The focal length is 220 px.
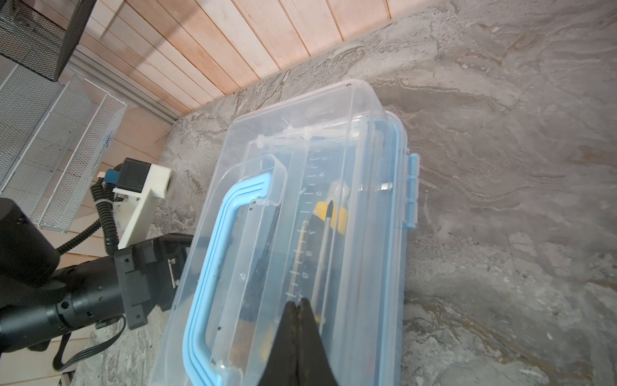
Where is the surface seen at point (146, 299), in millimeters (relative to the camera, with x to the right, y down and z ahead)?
(-128, 90, 189)

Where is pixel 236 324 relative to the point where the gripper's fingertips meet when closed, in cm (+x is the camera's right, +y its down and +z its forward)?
(-3.2, 2.4, 3.2)

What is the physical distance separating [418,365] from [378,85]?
0.904ft

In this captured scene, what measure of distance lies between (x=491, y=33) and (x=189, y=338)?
0.370m

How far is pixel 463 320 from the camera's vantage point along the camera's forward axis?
15.9 centimetres

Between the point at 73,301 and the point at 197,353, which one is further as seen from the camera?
the point at 73,301

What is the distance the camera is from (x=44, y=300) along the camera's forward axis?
0.183m

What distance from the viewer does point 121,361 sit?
0.417 meters

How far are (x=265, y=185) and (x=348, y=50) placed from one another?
11.38 inches

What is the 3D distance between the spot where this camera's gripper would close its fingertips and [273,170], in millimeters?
83

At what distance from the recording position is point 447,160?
20.1 centimetres

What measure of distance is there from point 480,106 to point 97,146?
0.747 metres

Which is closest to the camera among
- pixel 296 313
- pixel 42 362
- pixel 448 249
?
pixel 296 313

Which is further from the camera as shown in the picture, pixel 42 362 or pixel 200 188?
pixel 42 362

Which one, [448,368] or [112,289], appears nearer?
[448,368]

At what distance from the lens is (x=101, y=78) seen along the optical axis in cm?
59.2

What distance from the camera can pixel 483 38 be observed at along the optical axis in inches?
8.61

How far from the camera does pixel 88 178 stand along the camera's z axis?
20.76 inches

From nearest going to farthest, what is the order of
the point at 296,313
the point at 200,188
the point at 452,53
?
the point at 296,313 < the point at 452,53 < the point at 200,188

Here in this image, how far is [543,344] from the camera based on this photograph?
5.34 inches

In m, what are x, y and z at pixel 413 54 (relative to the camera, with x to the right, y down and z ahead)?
(0.146, -0.154, 0.262)

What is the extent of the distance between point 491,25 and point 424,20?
75 mm

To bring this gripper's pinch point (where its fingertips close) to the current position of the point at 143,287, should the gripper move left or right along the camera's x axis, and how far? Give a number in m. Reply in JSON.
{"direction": "left", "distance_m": 0.130}

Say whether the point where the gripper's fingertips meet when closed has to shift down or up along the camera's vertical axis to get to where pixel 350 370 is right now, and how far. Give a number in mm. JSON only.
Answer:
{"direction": "down", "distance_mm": 31}

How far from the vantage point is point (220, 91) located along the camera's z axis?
581mm

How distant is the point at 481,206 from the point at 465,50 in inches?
6.31

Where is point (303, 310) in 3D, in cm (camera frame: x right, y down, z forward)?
(0.4, 4.5, 8.5)
